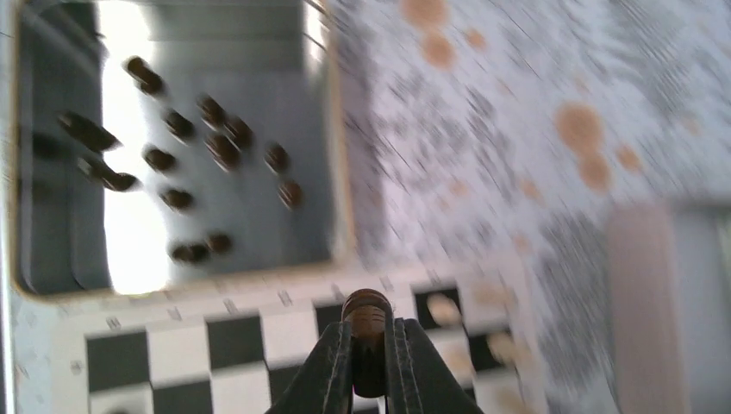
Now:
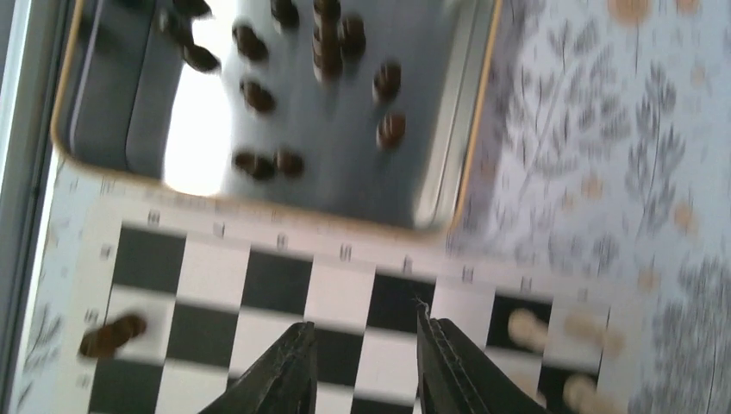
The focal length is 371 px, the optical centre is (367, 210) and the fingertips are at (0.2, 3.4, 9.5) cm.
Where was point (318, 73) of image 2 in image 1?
[223, 167]
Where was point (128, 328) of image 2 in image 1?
out of view
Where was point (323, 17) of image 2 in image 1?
[215, 125]
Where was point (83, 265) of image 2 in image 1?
[57, 386]
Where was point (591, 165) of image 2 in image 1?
[451, 171]
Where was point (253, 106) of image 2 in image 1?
[174, 206]
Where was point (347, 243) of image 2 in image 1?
[282, 289]
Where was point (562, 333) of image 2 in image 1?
[473, 304]
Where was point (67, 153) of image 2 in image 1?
[26, 292]
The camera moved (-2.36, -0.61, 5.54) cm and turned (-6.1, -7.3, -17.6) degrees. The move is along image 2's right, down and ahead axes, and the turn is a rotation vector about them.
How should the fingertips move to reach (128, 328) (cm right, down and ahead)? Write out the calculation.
In image 1: out of view, so can't triangulate
Depth ≈ 19.7 cm
Right of the camera ≈ -12.9 cm
Down from the camera ≈ 6.3 cm
From the fingertips = (right, down, depth) − fingertips = (-12.9, 6.3, 19.7) − (0.2, 3.4, 9.5) = (-13.1, 2.9, 10.2) cm
Is that point where the fingertips would close? no
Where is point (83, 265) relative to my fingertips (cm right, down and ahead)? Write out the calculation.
In image 1: (57, 386)
Lens distortion: small
With the camera's turn undone = (57, 386) rotated by (6.1, 7.3, 17.6) degrees = (109, 245)
Shift in x = 109 − 83 = 26 px
Pixels from centre = 109 − 367 = -258 px
Depth = (focal length × move right − pixels from centre × move ahead) ÷ shift = (371 × (-2.36) − (-258) × 5.54) ÷ 26 = (-875.56 − (-1429.32)) ÷ 26 = 553.76 ÷ 26 = 21.3 cm
Right of the camera ≈ -16.5 cm
Down from the camera ≈ 3.2 cm
From the fingertips = (right, down, depth) − fingertips = (-16.5, 3.2, 21.3) − (0.2, 3.4, 9.5) = (-16.7, -0.2, 11.8) cm
Is that point where the fingertips would close? no
